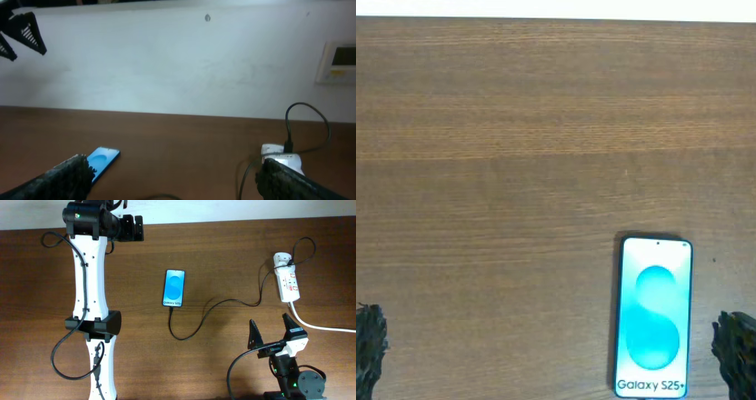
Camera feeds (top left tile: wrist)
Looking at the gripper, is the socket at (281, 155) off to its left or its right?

I'd say right.

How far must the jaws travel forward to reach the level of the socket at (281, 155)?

About 22.4 cm.

